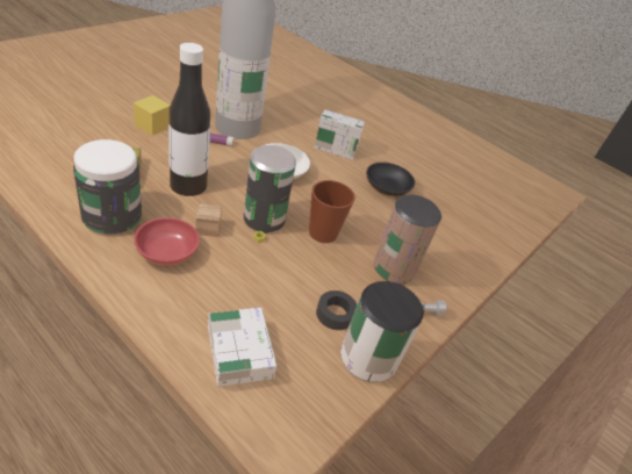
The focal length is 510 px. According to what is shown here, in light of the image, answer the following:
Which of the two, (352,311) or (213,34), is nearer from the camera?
(352,311)

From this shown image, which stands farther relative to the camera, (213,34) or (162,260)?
(213,34)

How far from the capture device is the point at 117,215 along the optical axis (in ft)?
2.305

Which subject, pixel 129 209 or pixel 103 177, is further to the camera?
pixel 129 209

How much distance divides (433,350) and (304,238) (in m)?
0.255

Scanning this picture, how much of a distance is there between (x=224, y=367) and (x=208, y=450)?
102.7 cm

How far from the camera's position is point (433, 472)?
5.071 ft

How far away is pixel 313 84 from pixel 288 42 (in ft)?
0.732

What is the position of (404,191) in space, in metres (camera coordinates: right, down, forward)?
(0.155, -0.080, 0.899)

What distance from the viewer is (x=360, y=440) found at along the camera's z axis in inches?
61.99

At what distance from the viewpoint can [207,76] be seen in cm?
112.5

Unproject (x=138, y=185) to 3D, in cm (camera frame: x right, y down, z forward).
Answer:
(-24.6, -7.2, 71.1)

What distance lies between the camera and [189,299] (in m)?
0.670

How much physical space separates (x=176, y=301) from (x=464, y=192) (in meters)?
0.581

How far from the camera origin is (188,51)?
677mm

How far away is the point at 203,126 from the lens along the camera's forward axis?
0.746m

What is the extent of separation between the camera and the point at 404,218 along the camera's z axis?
2.249ft

